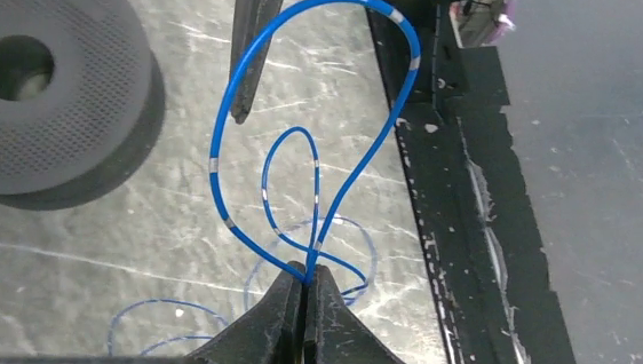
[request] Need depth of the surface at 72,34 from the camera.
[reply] approximately 40.0 centimetres
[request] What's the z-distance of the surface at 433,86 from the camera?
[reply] approximately 48.9 centimetres
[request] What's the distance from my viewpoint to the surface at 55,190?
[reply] approximately 37.9 centimetres
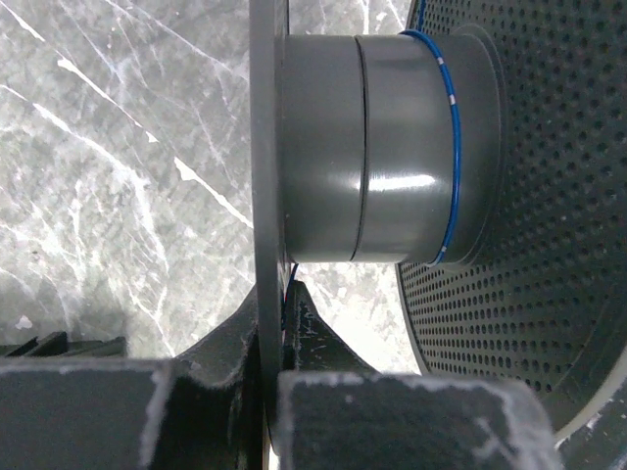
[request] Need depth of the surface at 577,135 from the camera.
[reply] approximately 9.0 centimetres
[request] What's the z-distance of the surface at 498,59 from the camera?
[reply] approximately 11.9 centimetres
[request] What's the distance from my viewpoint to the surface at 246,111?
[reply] approximately 34.0 centimetres
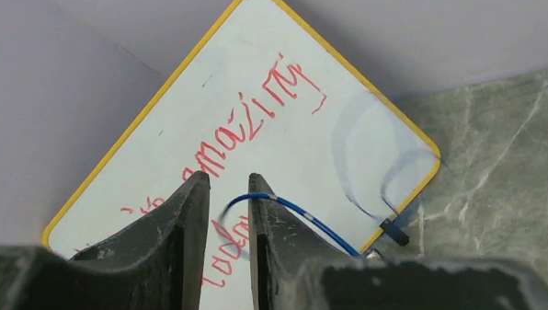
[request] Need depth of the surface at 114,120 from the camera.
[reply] approximately 48.6 centimetres
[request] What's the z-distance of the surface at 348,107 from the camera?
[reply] approximately 41.1 centimetres
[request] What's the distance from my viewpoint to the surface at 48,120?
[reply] approximately 41.4 centimetres
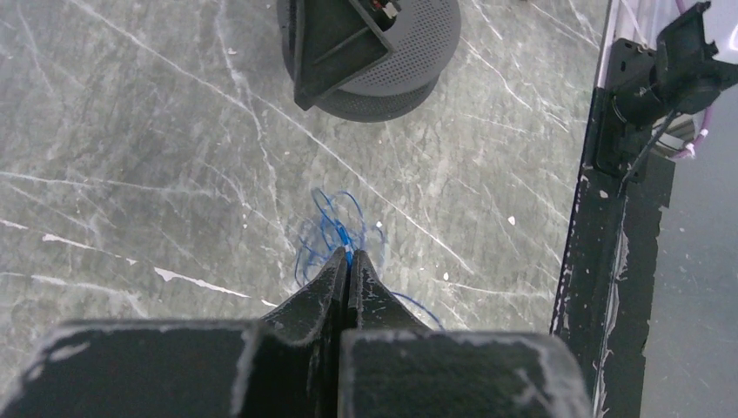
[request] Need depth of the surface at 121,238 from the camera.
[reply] approximately 38.4 centimetres
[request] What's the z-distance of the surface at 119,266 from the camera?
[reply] approximately 37.9 centimetres
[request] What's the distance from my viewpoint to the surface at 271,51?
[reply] approximately 44.8 centimetres
